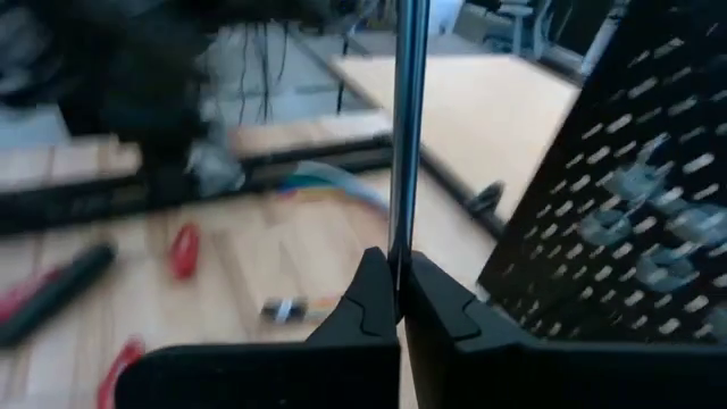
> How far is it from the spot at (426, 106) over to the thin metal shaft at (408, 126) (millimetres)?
808 mm
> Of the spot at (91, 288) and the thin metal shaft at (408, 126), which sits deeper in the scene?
The spot at (91, 288)
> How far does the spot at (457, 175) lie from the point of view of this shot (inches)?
24.6 in
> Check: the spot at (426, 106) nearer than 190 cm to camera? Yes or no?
Yes
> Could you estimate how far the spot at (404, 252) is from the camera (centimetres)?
9.6 cm
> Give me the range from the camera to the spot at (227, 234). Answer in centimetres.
42.9 cm
